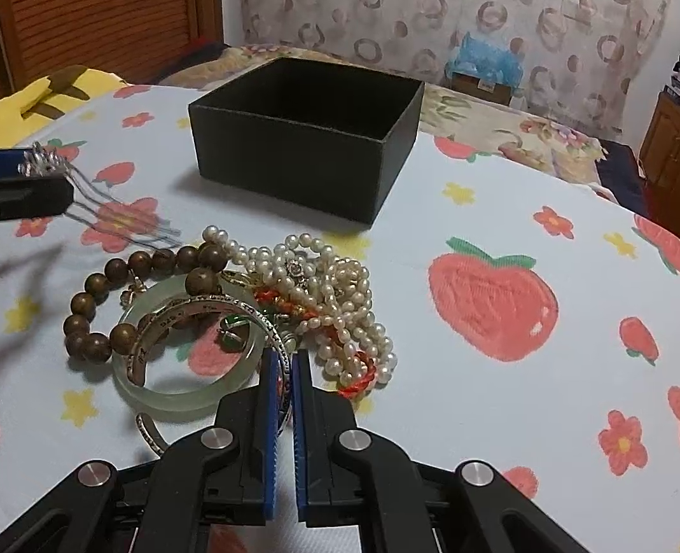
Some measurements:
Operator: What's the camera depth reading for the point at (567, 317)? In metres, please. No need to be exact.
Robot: It's 0.20 metres away.
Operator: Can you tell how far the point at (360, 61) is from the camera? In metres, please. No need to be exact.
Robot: I'd estimate 1.93 metres.
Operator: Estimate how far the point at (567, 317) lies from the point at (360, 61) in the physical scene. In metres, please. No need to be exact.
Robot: Roughly 2.11 metres.
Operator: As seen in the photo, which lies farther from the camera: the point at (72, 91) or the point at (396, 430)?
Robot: The more distant is the point at (72, 91).
